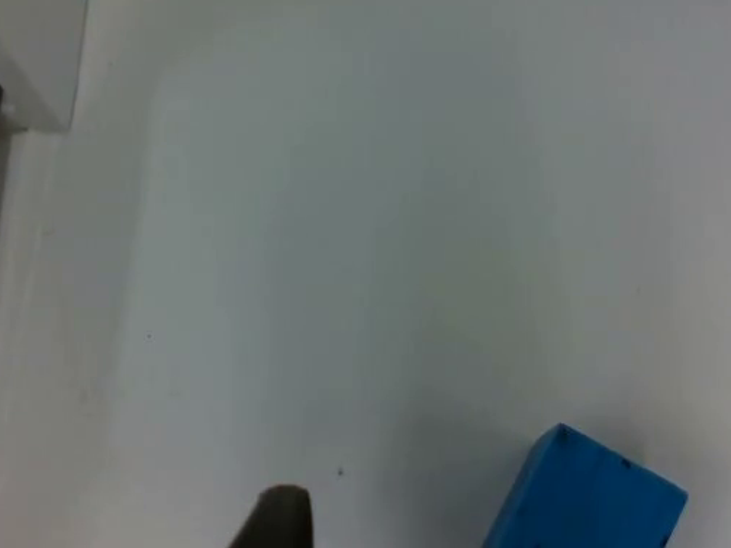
Operator: Can you tell how far the block at column 586, row 540 is from the camera?
Options: 57 cm | 205 cm | 30 cm | 108 cm
Robot: 30 cm
Operator: Distance from the point at column 601, row 155 to the block at column 586, row 540?
Options: 10 cm | 18 cm | 5 cm | 33 cm
Robot: 18 cm
Operator: Tell me the distance from the viewpoint to the point at column 137, row 422.
Options: 93 cm | 37 cm | 23 cm | 58 cm
Robot: 37 cm
Operator: The point at column 637, row 257 to the point at column 147, row 57, how far?
Options: 38 cm | 91 cm | 24 cm | 59 cm
Robot: 24 cm
